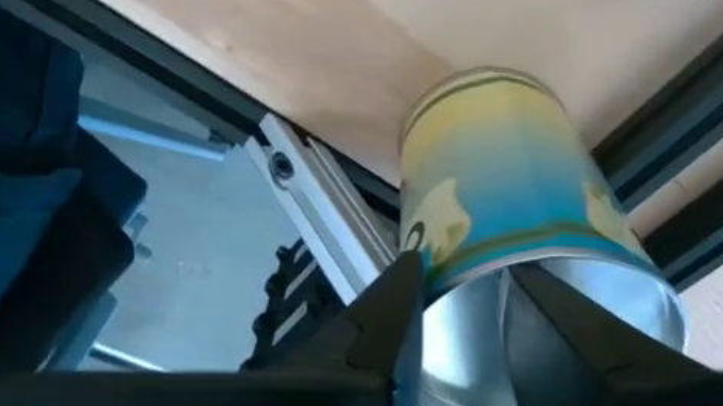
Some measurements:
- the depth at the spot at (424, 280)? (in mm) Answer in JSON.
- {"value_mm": 102}
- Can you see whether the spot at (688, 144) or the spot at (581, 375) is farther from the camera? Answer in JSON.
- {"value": "spot at (688, 144)"}
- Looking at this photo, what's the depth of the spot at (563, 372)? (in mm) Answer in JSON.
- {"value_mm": 68}
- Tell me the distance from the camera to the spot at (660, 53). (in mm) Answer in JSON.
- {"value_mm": 163}
